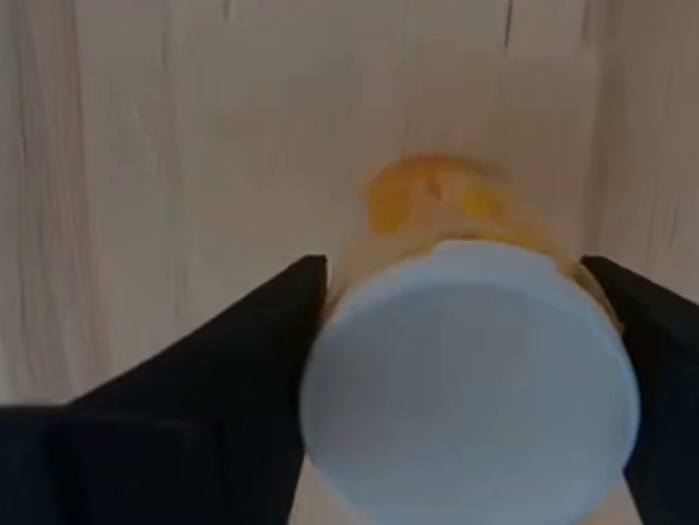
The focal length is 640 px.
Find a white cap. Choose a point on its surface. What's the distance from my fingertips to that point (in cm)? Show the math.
Where the fingertips would meet: pixel (462, 293), depth ≈ 11.0 cm
White cap: pixel (470, 392), depth ≈ 7.7 cm
Ahead = object depth − fingertip depth = 7.7 − 11.0 = -3.3 cm
Right of the fingertips ≈ -0.2 cm
Down from the fingertips ≈ 0.7 cm
Total distance = √(ahead² + right² + down²) = √((-3.3)² + (-0.2)² + 0.7²) = 3.4 cm
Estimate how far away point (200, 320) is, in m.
0.153
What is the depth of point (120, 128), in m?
0.140
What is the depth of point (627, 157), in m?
0.145
